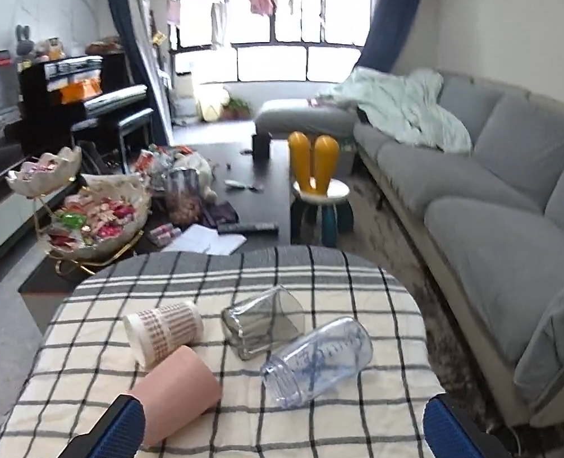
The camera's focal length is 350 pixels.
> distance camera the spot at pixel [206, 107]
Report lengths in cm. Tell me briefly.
The range from the camera to the spot at pixel [206, 107] is 447.2 centimeters.
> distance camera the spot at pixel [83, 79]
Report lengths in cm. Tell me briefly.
The range from the camera to the spot at pixel [83, 79] is 237.8 centimeters.
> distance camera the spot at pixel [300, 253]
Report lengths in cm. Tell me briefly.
The range from the camera to the spot at pixel [300, 253] is 62.4 centimeters.
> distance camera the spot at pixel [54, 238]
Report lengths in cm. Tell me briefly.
The range from the camera to the spot at pixel [54, 238] is 69.7 centimeters.
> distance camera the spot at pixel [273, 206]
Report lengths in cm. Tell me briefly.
The range from the camera to the spot at pixel [273, 206] is 103.3 centimeters.
